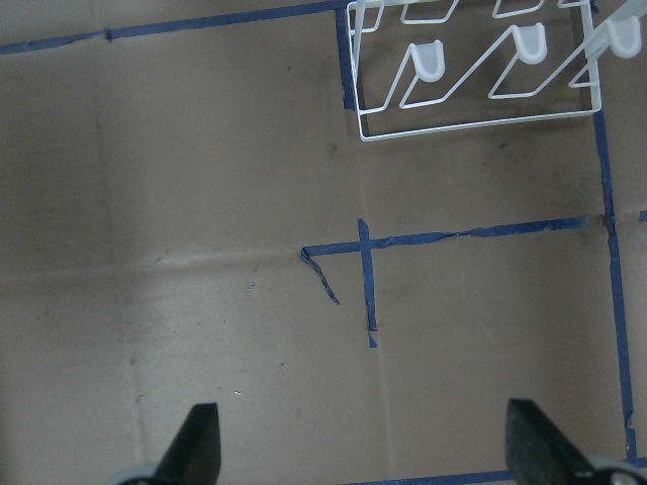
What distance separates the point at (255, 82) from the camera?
46.7 centimetres

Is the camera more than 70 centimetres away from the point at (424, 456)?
no

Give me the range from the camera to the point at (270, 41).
46.5 centimetres

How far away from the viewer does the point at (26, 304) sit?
47.9 centimetres

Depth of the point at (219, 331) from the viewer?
47.2 centimetres

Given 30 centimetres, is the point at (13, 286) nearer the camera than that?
no

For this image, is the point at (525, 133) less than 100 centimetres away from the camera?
yes

